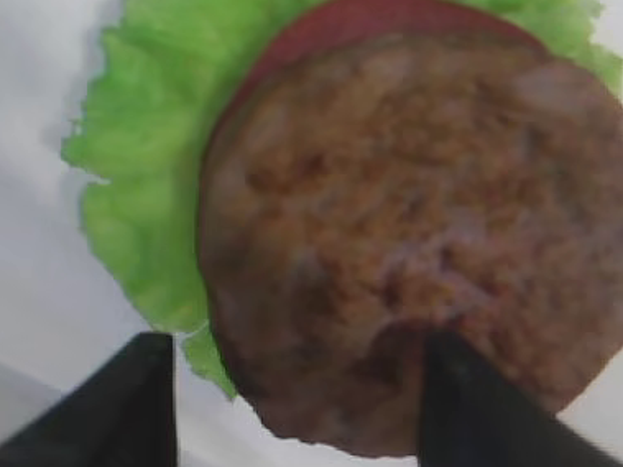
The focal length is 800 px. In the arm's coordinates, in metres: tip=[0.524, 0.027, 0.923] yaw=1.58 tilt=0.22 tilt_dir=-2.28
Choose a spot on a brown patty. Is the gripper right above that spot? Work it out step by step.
Brown patty: pixel (408, 186)
Spot straight below the gripper: (328, 313)
Gap right in the image ≈ 0.014 m
Gap up in the image ≈ 0.026 m
Image right, in the arm's axes = (cos(yaw), sin(yaw)) = (cos(1.58), sin(1.58)) = (-0.009, 1.000)
Image up, in the arm's axes = (-sin(yaw), cos(yaw)) = (-1.000, -0.009)
Move = gap right × image right + gap up × image up = 0.014 × (-0.009, 1.000) + 0.026 × (-1.000, -0.009) = (-0.026, 0.014) m
New position = tip + move = (0.524, 0.027) + (-0.026, 0.014) = (0.498, 0.041) m
Length of the move = √((-0.026)² + 0.014²) = 0.030 m
Lined up (within 0.02 m)? 0.030 ≥ 0.02, so no
